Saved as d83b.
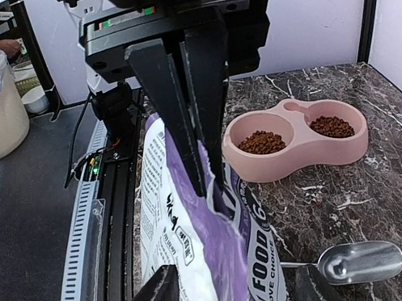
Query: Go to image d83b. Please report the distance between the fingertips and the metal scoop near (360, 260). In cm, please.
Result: Approximately 29.9 centimetres.
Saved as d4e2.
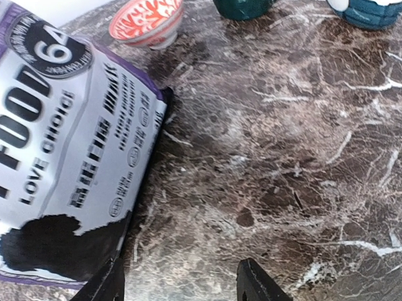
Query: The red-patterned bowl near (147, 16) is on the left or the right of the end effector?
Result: Left.
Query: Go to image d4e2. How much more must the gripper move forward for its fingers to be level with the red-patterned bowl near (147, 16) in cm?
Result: Approximately 32.1 centimetres.
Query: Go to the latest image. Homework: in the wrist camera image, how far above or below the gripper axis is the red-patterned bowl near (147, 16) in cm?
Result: Up 14.4 centimetres.
